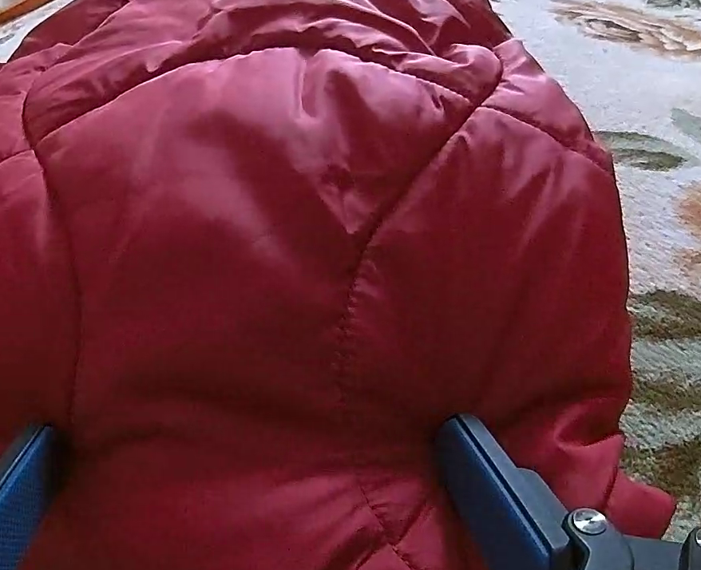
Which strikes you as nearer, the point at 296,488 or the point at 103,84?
the point at 296,488

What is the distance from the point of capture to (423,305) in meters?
0.11

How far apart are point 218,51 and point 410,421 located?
0.406 ft

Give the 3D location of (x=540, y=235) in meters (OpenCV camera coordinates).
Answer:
(0.046, -0.012, 0.112)

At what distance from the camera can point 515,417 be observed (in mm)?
114

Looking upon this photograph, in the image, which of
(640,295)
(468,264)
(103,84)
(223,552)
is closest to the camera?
(223,552)

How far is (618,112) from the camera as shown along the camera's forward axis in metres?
0.24

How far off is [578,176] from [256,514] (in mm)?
111

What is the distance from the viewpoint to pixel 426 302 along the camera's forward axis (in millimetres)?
110

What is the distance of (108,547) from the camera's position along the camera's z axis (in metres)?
0.09

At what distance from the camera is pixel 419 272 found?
11.0 centimetres

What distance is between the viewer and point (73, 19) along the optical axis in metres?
0.19

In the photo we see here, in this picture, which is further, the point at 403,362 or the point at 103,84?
the point at 103,84

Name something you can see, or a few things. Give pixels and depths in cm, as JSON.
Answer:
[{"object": "jacket", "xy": [240, 259], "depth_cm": 10.3}]

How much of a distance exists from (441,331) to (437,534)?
4.5cm

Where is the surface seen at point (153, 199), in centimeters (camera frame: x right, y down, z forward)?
(-4.4, -2.0, 10.4)

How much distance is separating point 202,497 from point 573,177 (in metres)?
0.12

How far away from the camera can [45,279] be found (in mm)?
100
